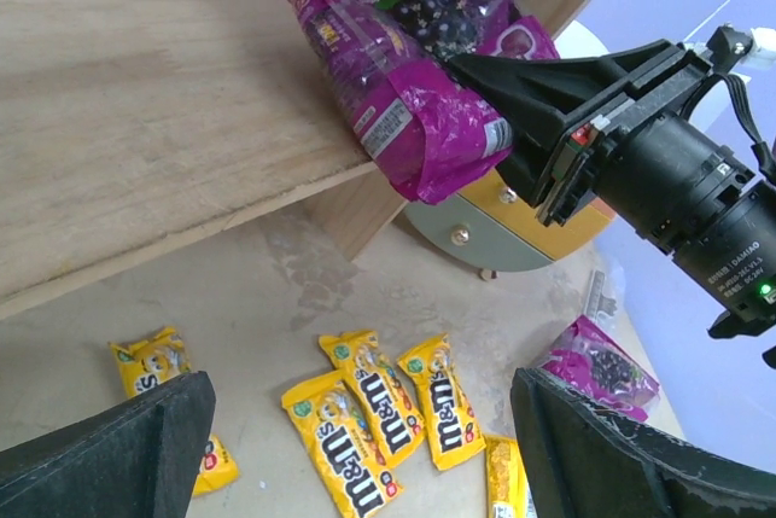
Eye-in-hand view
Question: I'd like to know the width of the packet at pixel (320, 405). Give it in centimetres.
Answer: 5.0

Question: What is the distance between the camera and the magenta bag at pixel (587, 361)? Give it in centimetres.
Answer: 57.6

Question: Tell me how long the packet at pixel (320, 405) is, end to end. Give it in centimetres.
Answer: 12.1

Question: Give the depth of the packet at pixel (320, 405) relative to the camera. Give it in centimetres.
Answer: 43.6

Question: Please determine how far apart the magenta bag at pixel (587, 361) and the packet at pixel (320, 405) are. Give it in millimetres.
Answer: 312

